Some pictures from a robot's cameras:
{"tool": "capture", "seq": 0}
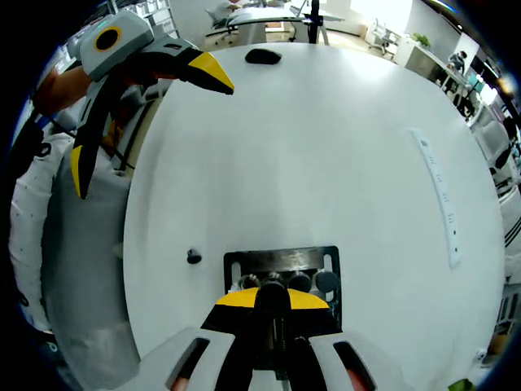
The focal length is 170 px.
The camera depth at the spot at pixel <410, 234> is 195 mm.
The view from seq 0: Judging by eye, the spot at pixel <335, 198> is 216 mm from the camera.
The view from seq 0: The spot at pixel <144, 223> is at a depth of 217 mm.
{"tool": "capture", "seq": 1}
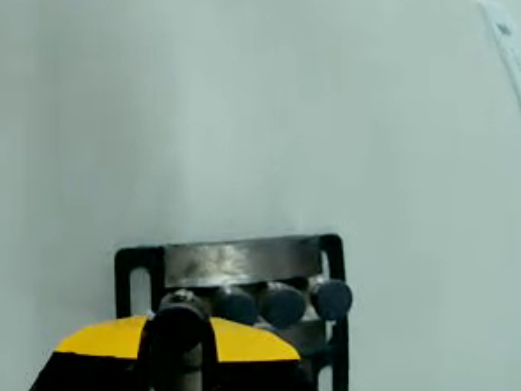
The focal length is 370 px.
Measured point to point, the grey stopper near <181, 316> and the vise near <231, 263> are 65 mm apart.
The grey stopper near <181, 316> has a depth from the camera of 112 mm.
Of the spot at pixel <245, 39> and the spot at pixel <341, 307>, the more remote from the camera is the spot at pixel <245, 39>.
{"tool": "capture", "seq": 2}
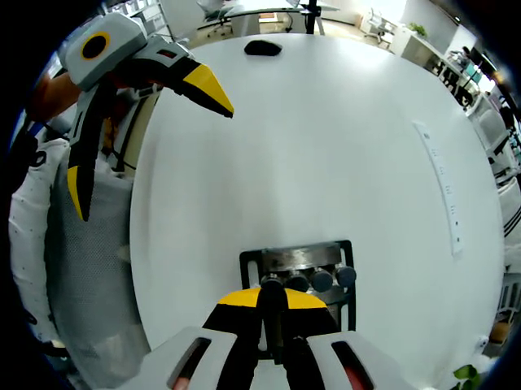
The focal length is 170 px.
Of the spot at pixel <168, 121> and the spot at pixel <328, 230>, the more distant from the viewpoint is the spot at pixel <168, 121>.
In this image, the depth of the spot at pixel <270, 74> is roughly 281 mm.
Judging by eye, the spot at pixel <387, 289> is 179 mm from the camera.
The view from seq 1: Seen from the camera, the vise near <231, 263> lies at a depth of 176 mm.
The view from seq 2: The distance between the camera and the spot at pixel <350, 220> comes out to 206 mm.
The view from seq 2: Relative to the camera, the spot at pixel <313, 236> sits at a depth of 203 mm.
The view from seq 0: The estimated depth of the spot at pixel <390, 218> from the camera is 204 mm.
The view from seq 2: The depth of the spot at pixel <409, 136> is 238 mm.
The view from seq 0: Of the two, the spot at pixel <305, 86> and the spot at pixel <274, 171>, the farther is the spot at pixel <305, 86>.
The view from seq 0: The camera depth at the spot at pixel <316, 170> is 230 mm.
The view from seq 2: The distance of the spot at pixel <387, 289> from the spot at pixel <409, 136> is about 288 mm.
